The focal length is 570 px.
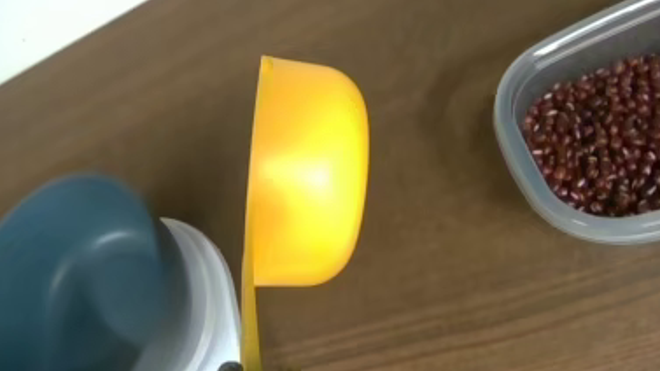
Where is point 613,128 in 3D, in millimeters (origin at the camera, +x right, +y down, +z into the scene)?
(148, -30, 317)

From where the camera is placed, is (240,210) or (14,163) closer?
(240,210)

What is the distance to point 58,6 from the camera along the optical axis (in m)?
0.55

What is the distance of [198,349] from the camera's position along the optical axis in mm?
360

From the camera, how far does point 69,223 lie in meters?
0.39

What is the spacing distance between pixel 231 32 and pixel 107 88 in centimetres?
14.1

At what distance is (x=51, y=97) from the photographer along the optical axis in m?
0.57

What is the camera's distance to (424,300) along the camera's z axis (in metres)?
0.36

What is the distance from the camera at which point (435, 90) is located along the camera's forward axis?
41.8 centimetres

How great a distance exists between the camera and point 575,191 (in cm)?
30.8

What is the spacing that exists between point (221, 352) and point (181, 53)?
0.29 metres

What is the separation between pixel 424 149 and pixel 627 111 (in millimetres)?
126

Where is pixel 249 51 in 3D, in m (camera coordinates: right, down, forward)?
(-0.072, -0.118, 0.497)

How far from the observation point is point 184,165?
0.47 metres

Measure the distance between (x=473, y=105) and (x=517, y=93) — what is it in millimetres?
87

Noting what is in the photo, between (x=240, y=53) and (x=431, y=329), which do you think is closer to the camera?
(x=431, y=329)

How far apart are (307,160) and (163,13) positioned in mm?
485

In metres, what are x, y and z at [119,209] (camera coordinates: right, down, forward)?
(-0.145, 0.016, 0.378)

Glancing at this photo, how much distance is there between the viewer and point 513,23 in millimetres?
417

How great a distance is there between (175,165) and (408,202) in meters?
0.20

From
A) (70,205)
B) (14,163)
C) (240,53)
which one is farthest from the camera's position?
(14,163)

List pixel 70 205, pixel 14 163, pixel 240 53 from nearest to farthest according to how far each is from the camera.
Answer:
pixel 70 205 < pixel 240 53 < pixel 14 163

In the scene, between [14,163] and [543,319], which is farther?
[14,163]
